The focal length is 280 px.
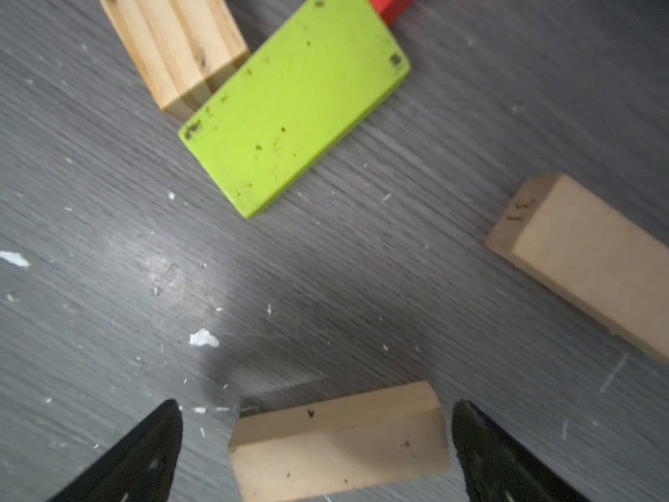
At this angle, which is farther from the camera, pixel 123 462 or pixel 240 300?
pixel 240 300

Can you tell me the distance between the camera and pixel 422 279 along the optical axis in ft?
0.324

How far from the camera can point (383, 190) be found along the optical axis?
0.309 ft

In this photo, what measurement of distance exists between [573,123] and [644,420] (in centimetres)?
10.3

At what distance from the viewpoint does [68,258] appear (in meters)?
0.099

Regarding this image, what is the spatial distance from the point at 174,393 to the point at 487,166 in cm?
13.8

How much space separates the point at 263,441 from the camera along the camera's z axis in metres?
0.093

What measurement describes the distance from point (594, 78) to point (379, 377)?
11.3 centimetres

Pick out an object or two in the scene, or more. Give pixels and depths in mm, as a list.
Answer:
- short tan block (338,444): 92 mm

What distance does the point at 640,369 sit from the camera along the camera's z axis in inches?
4.02

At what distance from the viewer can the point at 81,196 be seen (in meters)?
0.095

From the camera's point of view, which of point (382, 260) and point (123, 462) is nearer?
point (123, 462)

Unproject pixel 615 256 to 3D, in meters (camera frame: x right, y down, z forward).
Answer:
(0.078, 0.001, 0.081)

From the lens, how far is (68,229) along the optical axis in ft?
0.319

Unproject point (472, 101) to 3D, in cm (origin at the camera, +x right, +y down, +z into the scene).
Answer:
(4.2, -4.3, 8.9)

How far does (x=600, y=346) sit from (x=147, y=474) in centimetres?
14.7

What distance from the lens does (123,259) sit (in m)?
0.099
